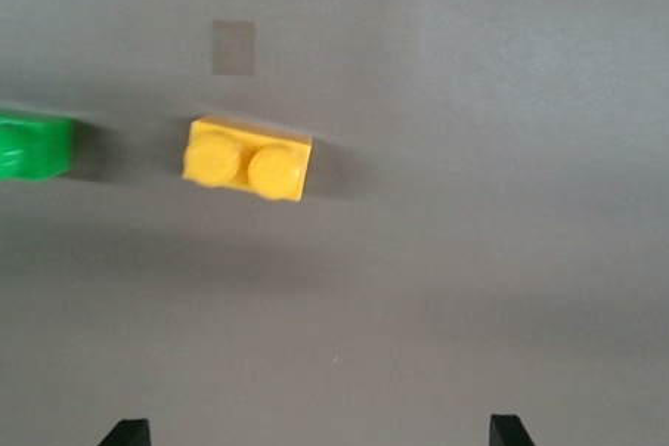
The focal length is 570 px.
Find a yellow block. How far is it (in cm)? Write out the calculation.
Position in the image: (231, 154)
Edge pixels: (187, 146), (306, 172)
Apparent span = sqrt((306 - 187)**2 + (172 - 146)**2) = 122 px
Physical span ~ 6.0 cm
Depth = focal length * physical span / apparent span = 570 * 6.0 / 122 = 28.0 cm
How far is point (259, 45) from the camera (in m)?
0.320
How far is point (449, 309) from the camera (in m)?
0.367
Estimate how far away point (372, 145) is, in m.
0.339
